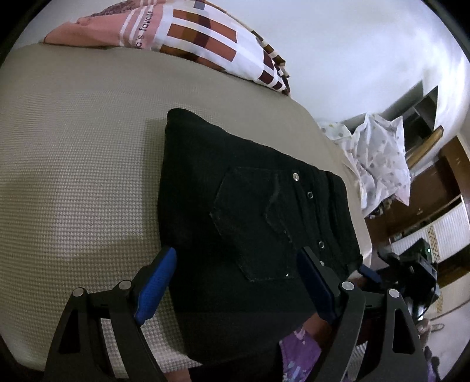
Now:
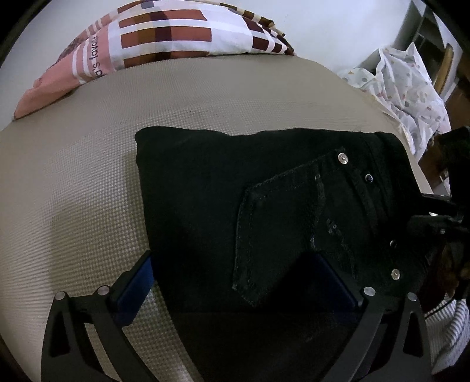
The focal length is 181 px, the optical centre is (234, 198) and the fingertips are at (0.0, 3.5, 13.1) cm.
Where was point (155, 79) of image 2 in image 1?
[180, 74]
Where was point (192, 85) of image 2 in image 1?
[206, 91]
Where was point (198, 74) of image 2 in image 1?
[211, 84]
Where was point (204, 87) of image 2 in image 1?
[213, 97]
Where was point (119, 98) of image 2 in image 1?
[149, 75]
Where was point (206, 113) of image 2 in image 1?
[211, 117]
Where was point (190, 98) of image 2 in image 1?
[202, 101]
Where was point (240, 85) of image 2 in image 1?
[239, 107]
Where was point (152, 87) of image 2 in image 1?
[177, 80]
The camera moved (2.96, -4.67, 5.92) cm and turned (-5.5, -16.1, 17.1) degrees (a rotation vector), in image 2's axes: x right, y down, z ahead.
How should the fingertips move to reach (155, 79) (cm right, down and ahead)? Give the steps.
Same point in image 1: (180, 74)
Lens distortion: too large to triangulate
Depth by eye ≈ 22.0 cm
Right of the camera ≈ -12.4 cm
Down from the camera ≈ -18.8 cm
Offset = (right, down, depth) − fingertips = (-12.4, -18.8, 22.0) − (0.0, 3.5, 13.1) = (-12.4, -22.3, 8.9) cm
Is that point where the fingertips would close? no
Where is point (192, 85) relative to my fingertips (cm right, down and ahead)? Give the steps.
Same point in image 1: (206, 91)
Lens distortion: too large to triangulate
Depth by eye ≈ 22.4 cm
Right of the camera ≈ -6.2 cm
Down from the camera ≈ -16.8 cm
Offset = (right, down, depth) − fingertips = (-6.2, -16.8, 22.4) − (0.0, 3.5, 13.1) = (-6.2, -20.3, 9.3) cm
Is that point where the fingertips would close? no
